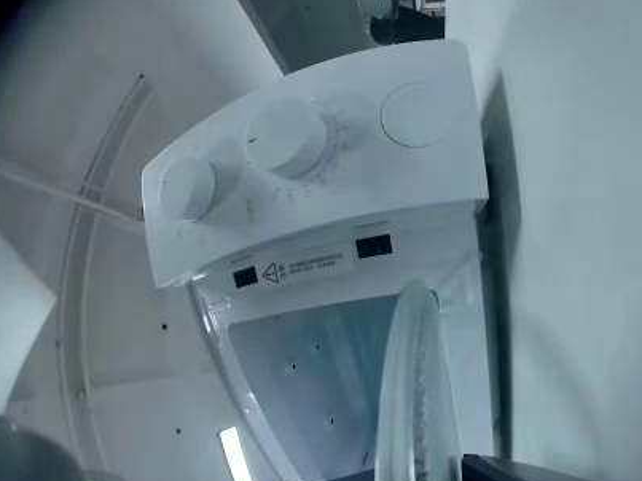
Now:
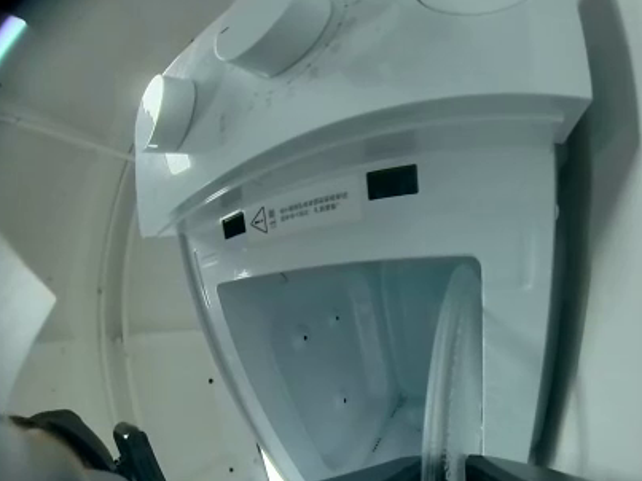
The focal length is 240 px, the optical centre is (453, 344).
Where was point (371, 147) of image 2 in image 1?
[359, 226]
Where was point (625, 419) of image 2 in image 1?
[541, 380]
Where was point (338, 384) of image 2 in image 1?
[324, 407]
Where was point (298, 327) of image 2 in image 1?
[288, 357]
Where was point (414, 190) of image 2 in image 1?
[390, 250]
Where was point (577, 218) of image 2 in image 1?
[499, 255]
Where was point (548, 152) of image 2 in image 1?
[472, 218]
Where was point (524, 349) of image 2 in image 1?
[473, 348]
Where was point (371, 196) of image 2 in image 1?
[360, 256]
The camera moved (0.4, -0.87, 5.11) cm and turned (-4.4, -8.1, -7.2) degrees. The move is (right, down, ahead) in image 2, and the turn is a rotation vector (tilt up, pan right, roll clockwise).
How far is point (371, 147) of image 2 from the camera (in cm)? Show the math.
Match in image 1: (359, 226)
Lens distortion: too large to triangulate
Depth by eye ≈ 7.1 cm
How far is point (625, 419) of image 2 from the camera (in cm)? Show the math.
Match in image 1: (541, 380)
Lens distortion: too large to triangulate
Depth by eye ≈ 7.3 cm
